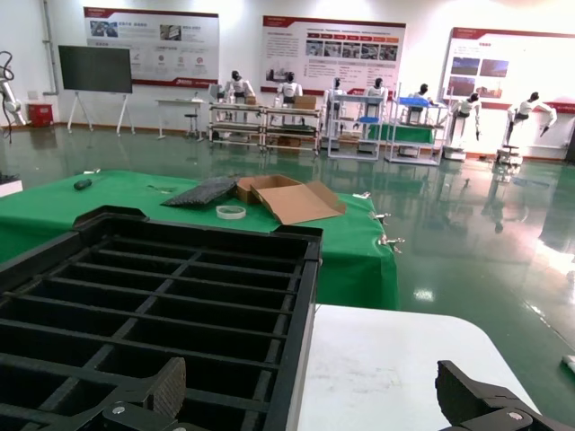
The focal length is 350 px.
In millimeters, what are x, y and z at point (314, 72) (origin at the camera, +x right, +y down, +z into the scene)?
(478, -2827, 6813)

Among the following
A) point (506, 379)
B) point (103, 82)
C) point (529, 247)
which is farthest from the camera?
point (103, 82)

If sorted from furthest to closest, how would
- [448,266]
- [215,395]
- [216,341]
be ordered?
[448,266] → [216,341] → [215,395]

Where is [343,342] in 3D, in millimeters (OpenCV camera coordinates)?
(77, 177, 498)

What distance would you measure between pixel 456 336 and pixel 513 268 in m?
2.67

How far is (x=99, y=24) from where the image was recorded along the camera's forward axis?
7.01 meters

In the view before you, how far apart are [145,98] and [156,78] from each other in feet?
1.56

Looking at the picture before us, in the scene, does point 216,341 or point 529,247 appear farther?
point 529,247

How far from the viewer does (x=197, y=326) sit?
0.33m

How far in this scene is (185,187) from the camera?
1.37m

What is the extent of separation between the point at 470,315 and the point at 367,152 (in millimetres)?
4804

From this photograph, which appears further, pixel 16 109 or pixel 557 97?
pixel 557 97

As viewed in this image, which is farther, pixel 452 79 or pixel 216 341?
pixel 452 79

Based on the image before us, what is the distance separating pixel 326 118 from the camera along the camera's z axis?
6.54 metres

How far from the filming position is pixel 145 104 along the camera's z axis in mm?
7366

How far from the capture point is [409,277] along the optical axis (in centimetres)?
247.0

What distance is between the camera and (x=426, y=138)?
19.280 ft

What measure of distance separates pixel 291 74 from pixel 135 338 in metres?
7.17

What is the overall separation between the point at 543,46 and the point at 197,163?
628.6 cm

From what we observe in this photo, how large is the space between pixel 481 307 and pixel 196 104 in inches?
250.13

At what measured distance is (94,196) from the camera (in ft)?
3.87

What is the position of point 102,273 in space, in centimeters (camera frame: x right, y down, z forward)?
(-22.5, 6.7, 42.2)

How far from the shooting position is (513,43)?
20.164 ft
